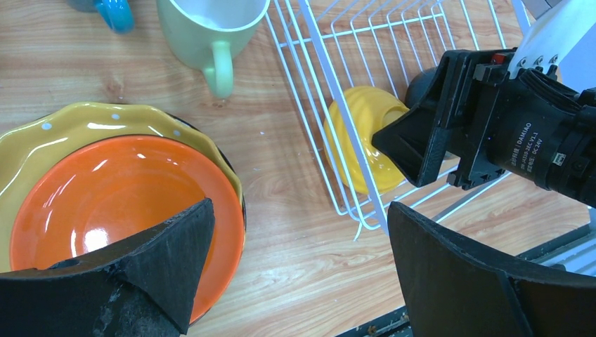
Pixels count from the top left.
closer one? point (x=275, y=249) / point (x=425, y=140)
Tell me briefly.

Point (x=425, y=140) is in front.

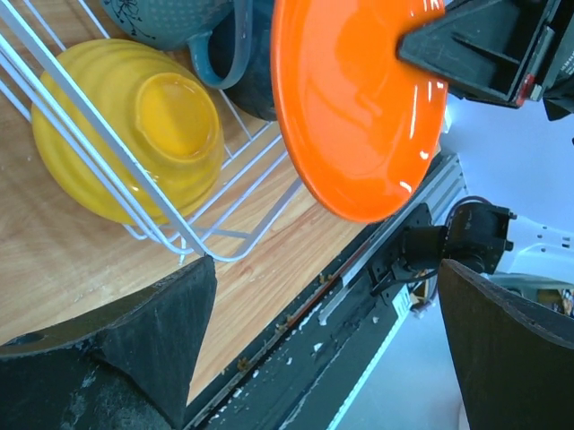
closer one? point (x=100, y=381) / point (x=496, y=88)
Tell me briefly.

Point (x=100, y=381) is in front.

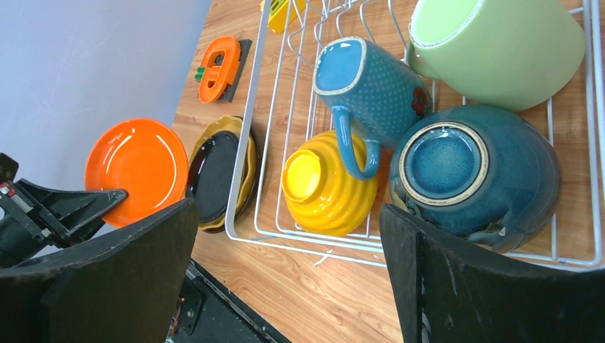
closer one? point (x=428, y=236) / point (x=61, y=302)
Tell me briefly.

Point (x=61, y=302) is in front.

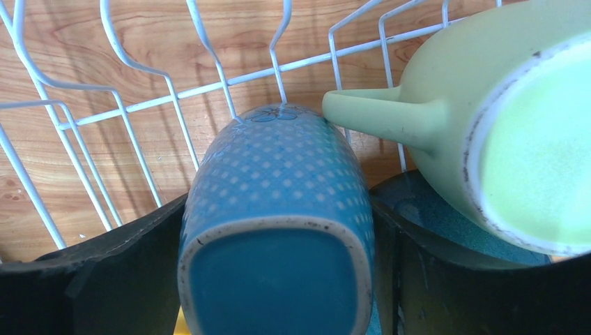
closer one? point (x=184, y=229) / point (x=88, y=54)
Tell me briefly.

Point (x=184, y=229) is in front.

